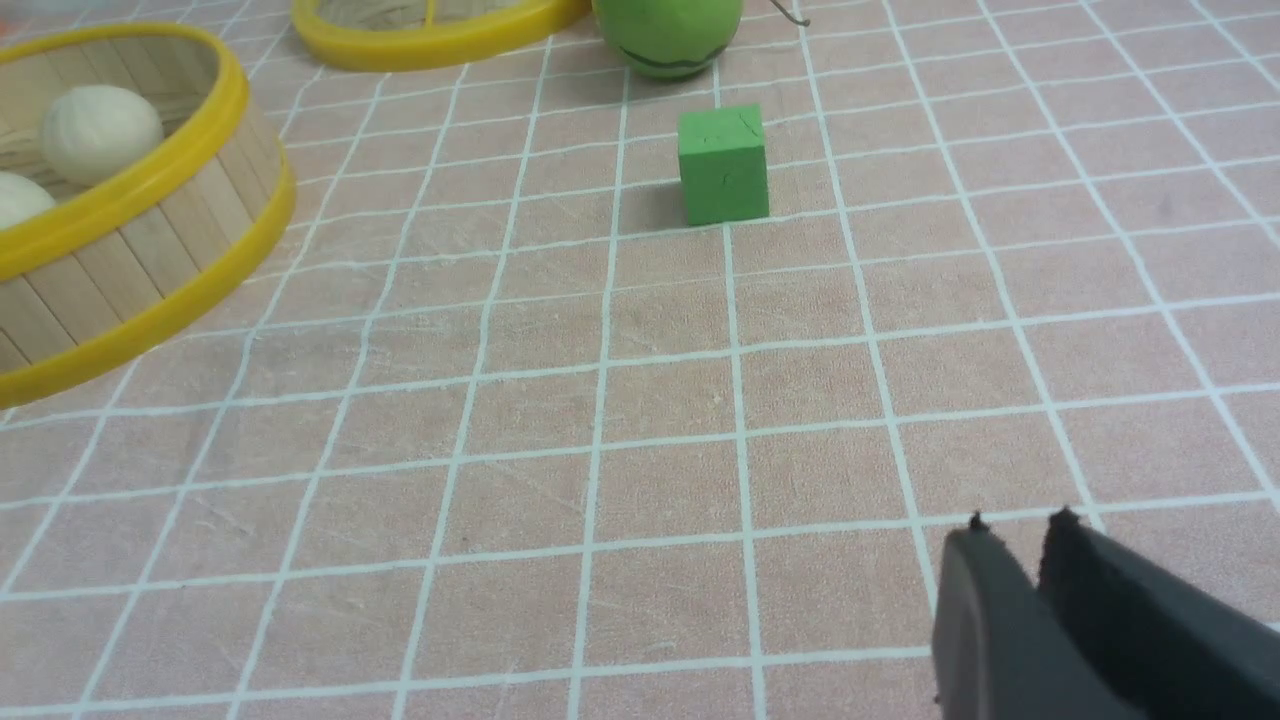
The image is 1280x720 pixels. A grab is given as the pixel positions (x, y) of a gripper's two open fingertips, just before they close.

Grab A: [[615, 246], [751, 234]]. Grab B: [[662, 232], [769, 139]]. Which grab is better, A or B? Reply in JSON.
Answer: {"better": "B", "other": "misses"}

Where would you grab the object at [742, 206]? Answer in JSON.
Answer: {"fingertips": [[664, 191], [793, 177]]}

